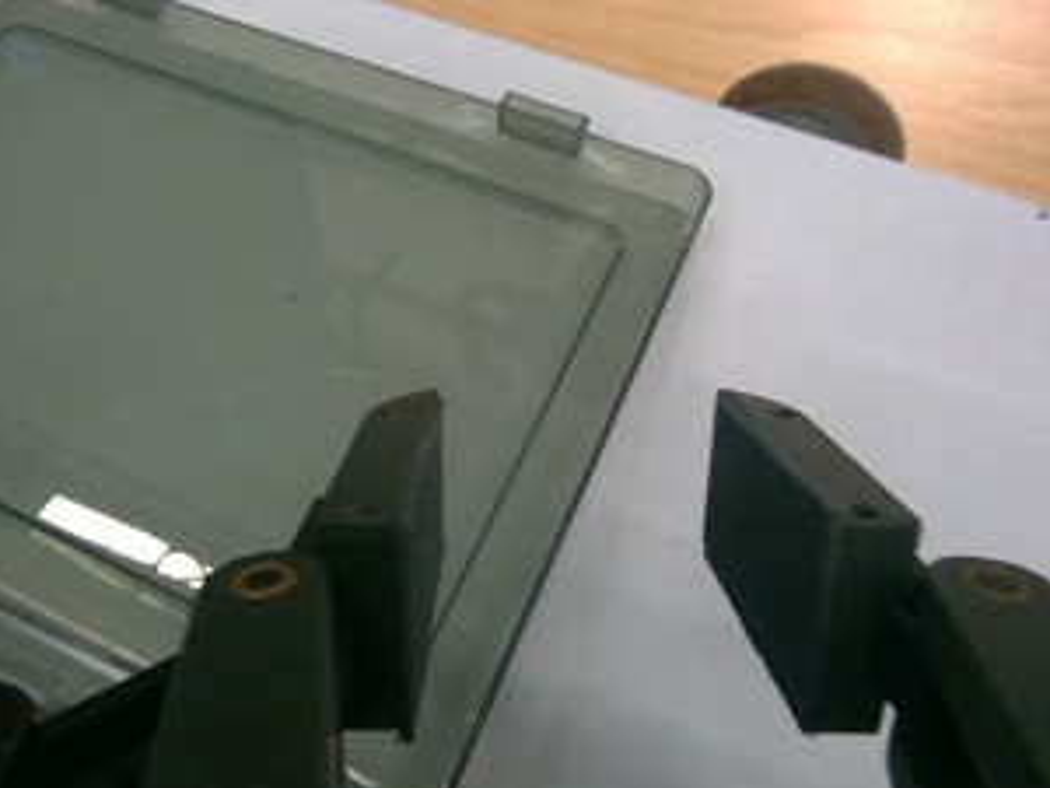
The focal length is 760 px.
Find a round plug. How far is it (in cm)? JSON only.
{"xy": [813, 106], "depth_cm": 20.4}
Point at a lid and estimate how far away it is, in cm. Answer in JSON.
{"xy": [169, 299], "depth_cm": 17.5}
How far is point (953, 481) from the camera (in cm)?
15.0
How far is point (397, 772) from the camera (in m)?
0.14
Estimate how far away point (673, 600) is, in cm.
14.7
